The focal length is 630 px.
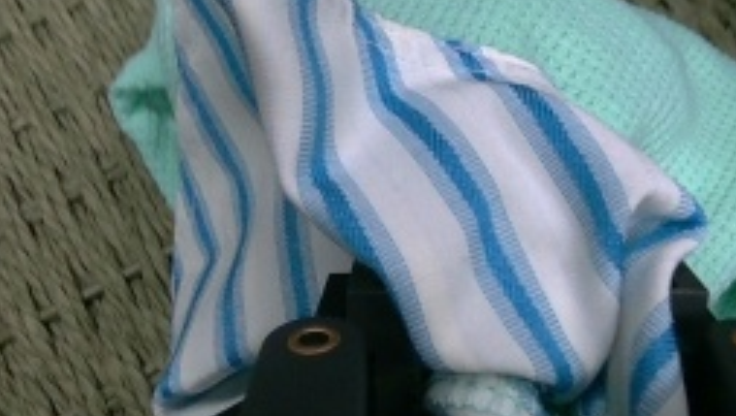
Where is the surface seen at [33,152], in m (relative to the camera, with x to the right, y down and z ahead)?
(-0.084, -0.014, 0.172)

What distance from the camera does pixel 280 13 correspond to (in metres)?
0.086

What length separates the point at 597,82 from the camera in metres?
0.102

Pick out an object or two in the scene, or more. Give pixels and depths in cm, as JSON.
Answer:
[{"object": "mint green cloth", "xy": [641, 82], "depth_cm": 10.5}]

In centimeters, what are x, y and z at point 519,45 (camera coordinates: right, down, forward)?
(2.6, -2.8, 10.4)

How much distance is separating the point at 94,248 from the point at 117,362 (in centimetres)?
2.9

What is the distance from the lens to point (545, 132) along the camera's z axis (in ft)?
0.286

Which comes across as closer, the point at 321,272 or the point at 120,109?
the point at 321,272

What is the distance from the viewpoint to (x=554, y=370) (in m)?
0.076

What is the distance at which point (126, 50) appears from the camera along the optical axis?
17.8cm

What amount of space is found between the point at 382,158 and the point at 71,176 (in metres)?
0.112

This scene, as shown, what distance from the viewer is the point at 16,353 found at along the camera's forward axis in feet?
0.522

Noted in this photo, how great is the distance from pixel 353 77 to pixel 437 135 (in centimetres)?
1.5

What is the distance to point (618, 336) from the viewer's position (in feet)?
0.252

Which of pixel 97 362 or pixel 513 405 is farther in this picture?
pixel 97 362

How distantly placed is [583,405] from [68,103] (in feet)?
0.498

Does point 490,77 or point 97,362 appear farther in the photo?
point 97,362

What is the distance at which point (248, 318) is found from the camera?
0.328 ft
